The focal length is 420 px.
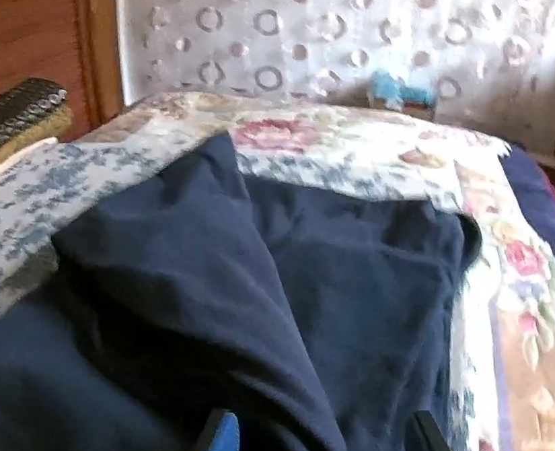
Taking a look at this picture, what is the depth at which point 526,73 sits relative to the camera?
1.70 meters

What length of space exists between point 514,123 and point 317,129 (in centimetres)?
120.4

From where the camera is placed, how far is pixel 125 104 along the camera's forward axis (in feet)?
7.82

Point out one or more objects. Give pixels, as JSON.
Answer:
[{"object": "garment", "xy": [257, 328]}]

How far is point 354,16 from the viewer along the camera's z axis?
184.3 cm

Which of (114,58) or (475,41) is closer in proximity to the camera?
(475,41)

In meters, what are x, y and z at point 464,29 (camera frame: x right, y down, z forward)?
(0.844, -0.990, 1.707)

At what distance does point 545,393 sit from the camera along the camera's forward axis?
469 millimetres

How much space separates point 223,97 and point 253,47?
629mm

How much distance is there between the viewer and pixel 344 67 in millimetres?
1992

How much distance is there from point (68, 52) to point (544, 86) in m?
2.06

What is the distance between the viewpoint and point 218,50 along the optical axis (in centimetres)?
209.0

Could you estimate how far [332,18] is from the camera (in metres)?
1.87

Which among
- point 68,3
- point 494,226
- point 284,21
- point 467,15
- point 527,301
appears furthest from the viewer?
point 284,21

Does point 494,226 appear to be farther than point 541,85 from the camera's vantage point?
No

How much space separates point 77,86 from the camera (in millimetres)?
1275

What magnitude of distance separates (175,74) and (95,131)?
1.07 meters

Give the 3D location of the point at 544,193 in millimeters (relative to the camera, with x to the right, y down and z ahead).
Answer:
(755, -128, 1023)
